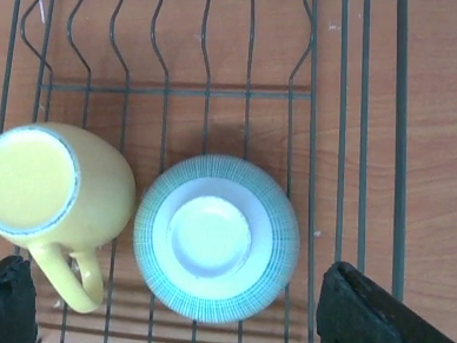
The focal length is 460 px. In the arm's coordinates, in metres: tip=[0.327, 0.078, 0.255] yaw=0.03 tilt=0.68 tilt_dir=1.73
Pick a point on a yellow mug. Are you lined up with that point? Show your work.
Yellow mug: at (52, 185)
Going straight down, the gripper lands at: (212, 231)
Error right in the picture ≈ -0.077 m
Error up in the picture ≈ 0.024 m
Picture right, in the arm's axes = (cos(yaw), sin(yaw)) = (cos(0.03), sin(0.03)) = (1.000, 0.030)
Picture up, in the arm's axes = (-sin(yaw), cos(yaw)) = (-0.030, 1.000)
Move = error right · picture right + error up · picture up = -0.077 · (1.000, 0.030) + 0.024 · (-0.030, 1.000) = (-0.078, 0.022) m
New position = tip + move = (0.327, 0.078) + (-0.078, 0.022) = (0.249, 0.100) m
Distance to move = √((-0.078)² + 0.022²) = 0.081 m
Lined up (within 0.02 m)? 0.081 ≥ 0.02, so no
